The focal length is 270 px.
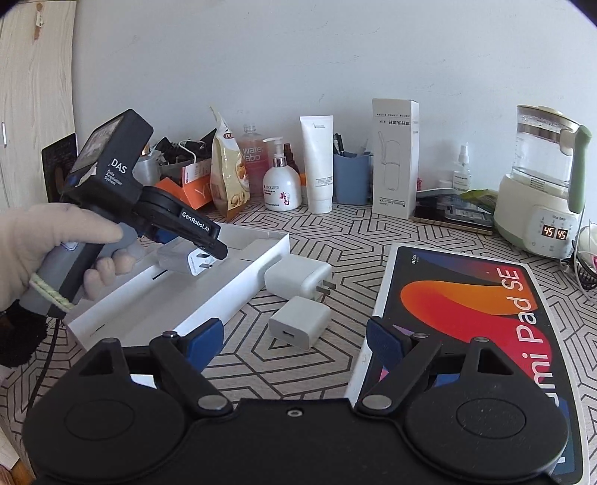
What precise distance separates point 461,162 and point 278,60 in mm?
471

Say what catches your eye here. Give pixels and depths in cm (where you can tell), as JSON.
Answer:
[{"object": "tray", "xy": [223, 294], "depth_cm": 26.0}, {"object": "Redmi Pad SE box lid", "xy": [466, 320], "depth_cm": 19.0}, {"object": "kettle", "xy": [540, 186]}]

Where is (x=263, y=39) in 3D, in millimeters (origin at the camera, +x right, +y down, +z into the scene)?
(-72, -528, 510)

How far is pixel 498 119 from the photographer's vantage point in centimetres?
41.5

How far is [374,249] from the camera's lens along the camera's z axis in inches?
15.49

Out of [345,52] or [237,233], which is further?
[345,52]

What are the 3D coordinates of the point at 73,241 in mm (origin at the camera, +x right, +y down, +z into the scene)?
(-179, -14, 174)

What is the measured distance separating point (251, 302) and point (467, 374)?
0.260 meters

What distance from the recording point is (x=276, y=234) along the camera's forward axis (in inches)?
14.48

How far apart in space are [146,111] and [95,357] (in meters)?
0.896

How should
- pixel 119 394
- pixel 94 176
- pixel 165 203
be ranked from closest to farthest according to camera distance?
pixel 119 394
pixel 94 176
pixel 165 203

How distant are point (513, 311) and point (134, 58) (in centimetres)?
109.4

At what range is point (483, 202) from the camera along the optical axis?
0.449 m

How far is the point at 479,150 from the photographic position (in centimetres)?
46.4

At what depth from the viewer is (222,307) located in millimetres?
263

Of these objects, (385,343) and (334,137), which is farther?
(334,137)

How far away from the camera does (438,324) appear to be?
0.192 metres

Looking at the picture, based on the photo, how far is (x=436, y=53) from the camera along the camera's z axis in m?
0.404
